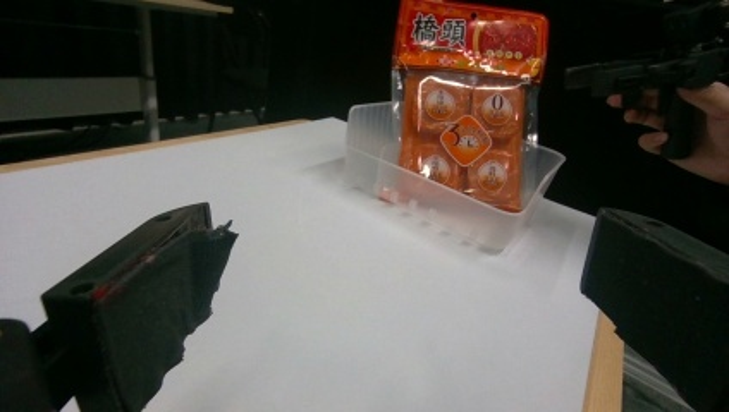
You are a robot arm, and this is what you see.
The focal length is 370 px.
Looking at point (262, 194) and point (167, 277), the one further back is point (262, 194).
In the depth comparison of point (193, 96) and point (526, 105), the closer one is point (526, 105).
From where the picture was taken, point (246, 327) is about 24.8 cm away.
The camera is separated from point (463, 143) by 43.8 cm.
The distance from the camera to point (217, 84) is 250.7 cm.
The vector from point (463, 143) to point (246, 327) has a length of 31.3 cm.
